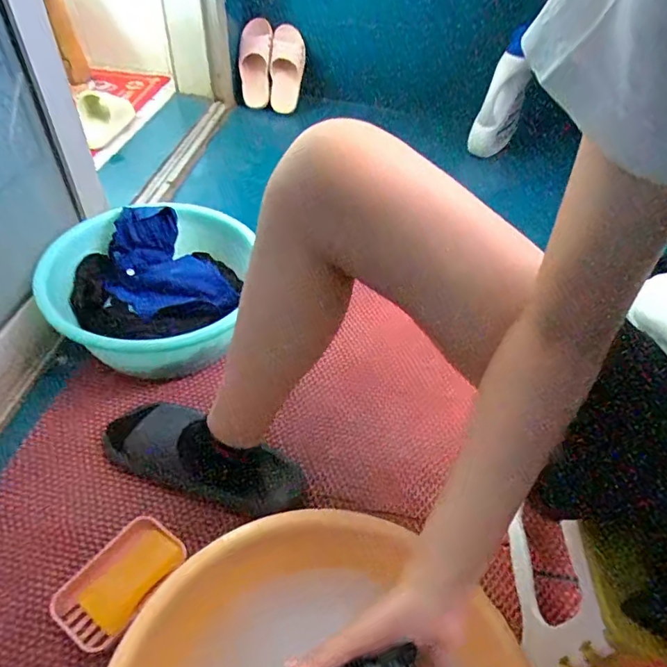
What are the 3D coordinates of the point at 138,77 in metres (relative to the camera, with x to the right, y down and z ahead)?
(-0.510, -0.670, 1.295)

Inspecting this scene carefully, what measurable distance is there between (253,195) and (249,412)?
33.61 inches

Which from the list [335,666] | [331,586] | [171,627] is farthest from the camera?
[331,586]

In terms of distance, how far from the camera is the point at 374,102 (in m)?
1.369

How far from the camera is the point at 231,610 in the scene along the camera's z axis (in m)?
0.486

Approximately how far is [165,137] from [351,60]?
1.770ft

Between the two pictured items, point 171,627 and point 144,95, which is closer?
point 171,627

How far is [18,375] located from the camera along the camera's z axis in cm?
66.5

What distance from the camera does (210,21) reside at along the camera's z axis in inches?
48.36

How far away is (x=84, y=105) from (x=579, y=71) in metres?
1.155

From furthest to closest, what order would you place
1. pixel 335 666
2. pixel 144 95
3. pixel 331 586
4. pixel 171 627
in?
pixel 144 95
pixel 331 586
pixel 171 627
pixel 335 666

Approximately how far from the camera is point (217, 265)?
2.678ft

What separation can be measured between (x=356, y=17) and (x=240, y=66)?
0.306 metres

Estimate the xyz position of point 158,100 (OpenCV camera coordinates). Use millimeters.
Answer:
(-454, -606, 1286)

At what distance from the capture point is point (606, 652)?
0.425m

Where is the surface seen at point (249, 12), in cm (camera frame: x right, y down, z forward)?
(-19.3, -73.9, 113.8)

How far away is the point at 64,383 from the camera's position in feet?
2.338

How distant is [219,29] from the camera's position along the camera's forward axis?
1286 millimetres

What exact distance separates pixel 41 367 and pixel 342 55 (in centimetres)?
104.8

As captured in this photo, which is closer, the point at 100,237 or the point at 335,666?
the point at 335,666

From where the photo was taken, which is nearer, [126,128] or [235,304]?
[235,304]

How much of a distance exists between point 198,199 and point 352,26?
0.557 metres

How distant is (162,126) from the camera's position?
1.308 metres
